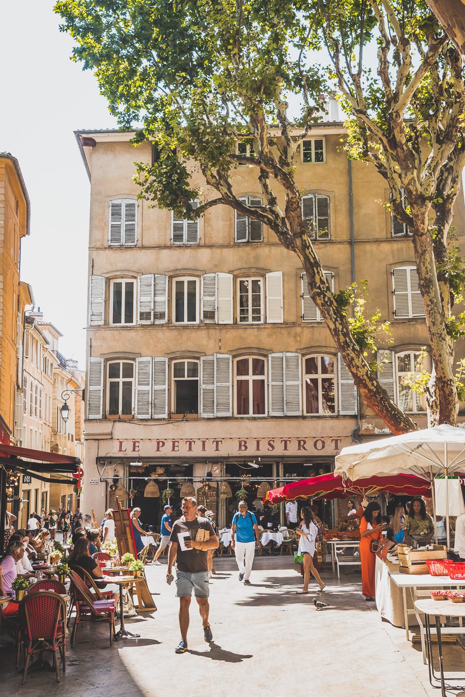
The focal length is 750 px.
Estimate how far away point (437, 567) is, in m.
8.227
